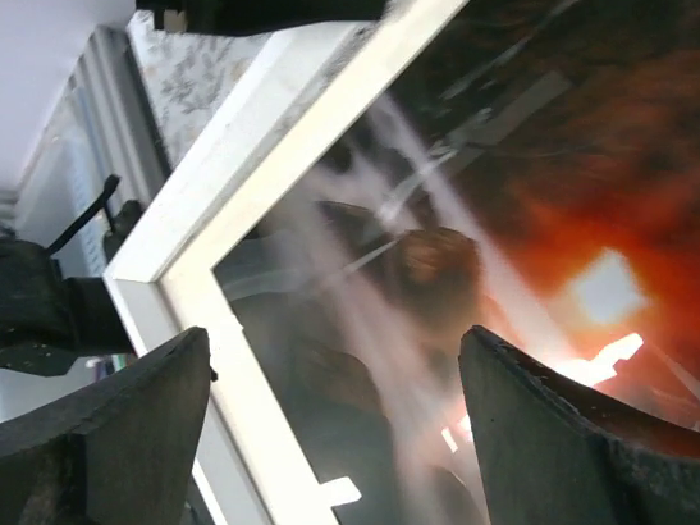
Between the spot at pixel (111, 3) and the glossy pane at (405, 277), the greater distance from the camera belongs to the spot at pixel (111, 3).
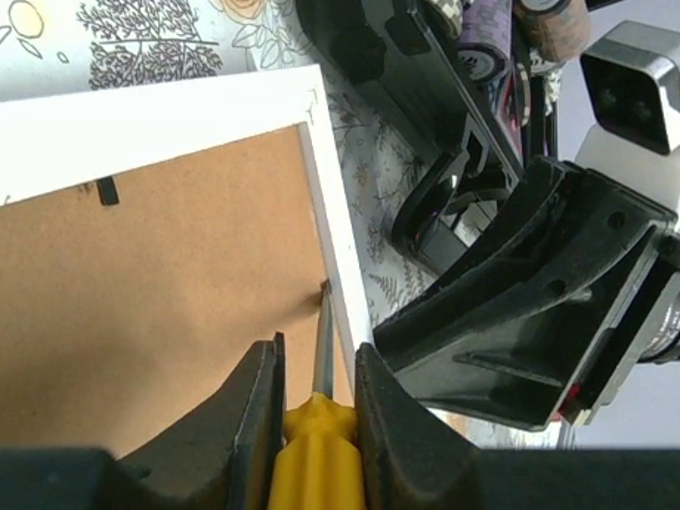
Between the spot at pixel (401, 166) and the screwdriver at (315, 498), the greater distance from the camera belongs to the spot at pixel (401, 166).
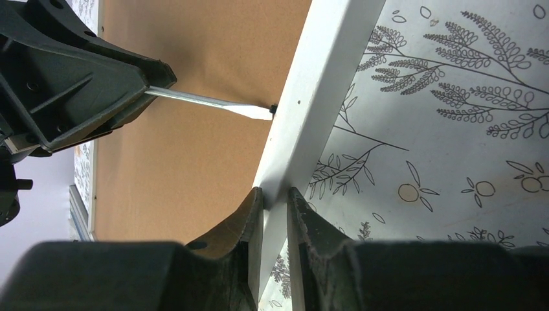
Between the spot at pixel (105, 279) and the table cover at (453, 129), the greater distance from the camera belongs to the table cover at (453, 129).
